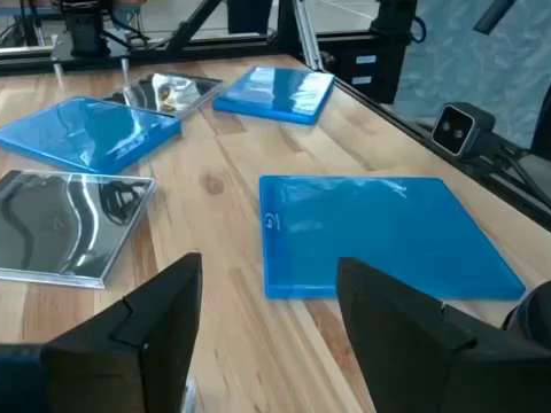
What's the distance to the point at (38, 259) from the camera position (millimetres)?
250 millimetres

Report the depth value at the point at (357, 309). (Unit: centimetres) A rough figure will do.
9 centimetres

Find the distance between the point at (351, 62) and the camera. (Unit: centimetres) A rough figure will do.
79 centimetres

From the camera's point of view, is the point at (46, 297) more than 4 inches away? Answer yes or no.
Yes

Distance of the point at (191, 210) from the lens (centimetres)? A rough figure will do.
31 centimetres

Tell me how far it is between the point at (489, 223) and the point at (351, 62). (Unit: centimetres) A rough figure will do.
55 centimetres

